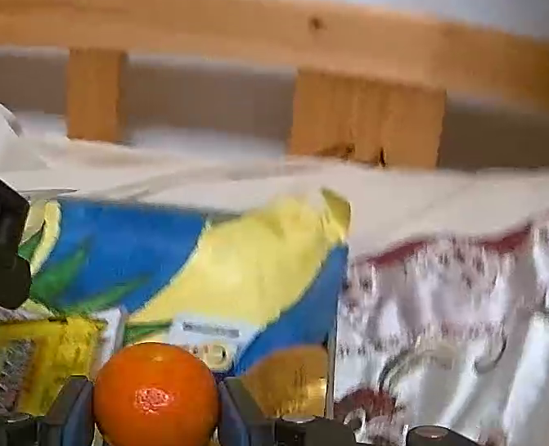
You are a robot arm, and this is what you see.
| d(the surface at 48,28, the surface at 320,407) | 40.1 centimeters |
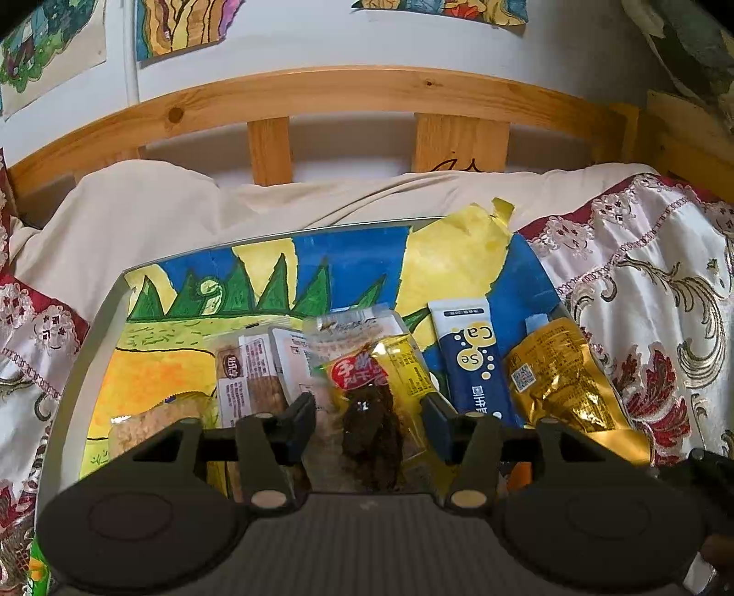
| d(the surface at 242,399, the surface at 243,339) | 4.4 centimeters |
